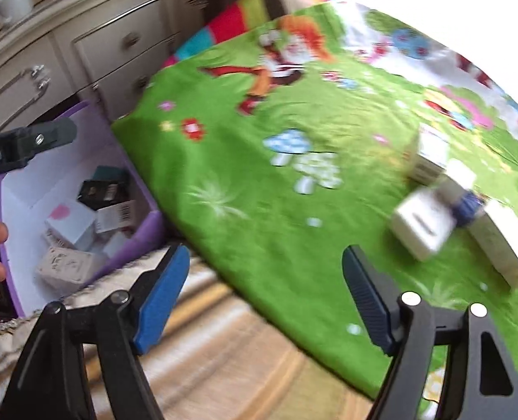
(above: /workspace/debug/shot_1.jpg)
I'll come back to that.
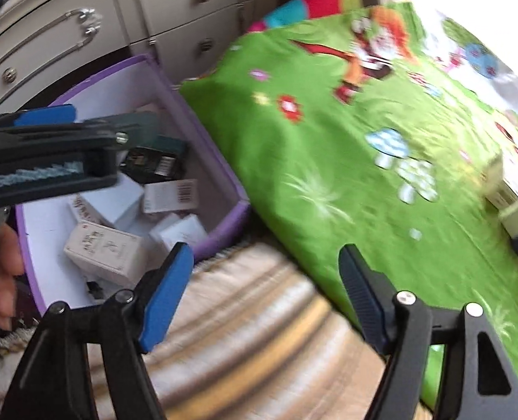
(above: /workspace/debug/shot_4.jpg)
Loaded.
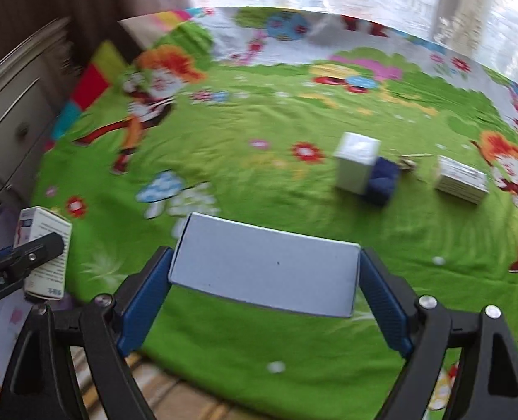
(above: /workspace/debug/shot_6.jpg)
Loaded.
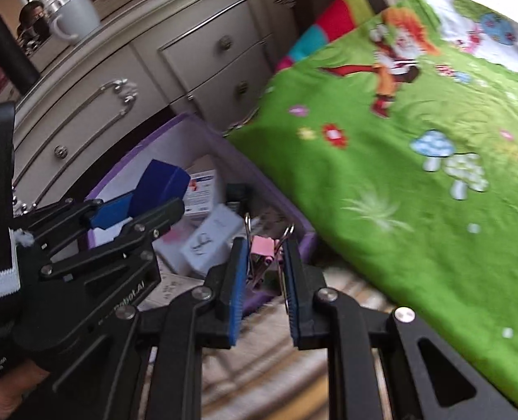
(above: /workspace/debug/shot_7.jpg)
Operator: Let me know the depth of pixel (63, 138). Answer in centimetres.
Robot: Somewhere near 35 centimetres.
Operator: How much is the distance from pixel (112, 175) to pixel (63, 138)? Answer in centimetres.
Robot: The distance is about 13 centimetres.
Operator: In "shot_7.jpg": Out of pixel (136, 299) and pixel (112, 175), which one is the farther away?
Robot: Pixel (112, 175).
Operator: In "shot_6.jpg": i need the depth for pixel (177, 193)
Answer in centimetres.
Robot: Approximately 27 centimetres.
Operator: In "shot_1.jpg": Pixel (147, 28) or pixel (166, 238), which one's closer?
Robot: Pixel (166, 238) is closest.
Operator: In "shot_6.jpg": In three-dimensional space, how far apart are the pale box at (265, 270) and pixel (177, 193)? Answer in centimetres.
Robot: Looks like 19 centimetres.
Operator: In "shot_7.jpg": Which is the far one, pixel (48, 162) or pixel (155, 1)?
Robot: Pixel (48, 162), by depth.
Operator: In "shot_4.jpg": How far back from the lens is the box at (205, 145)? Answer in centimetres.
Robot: Somewhere near 25 centimetres.
